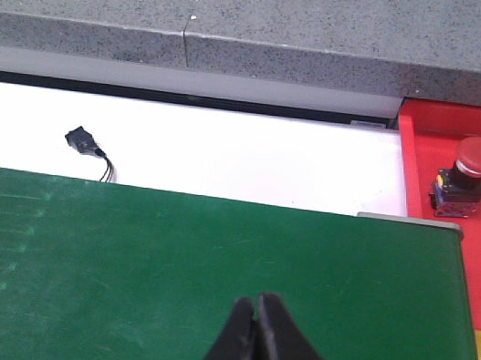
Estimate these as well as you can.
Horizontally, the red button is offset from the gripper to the right.
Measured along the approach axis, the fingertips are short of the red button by 253 mm.
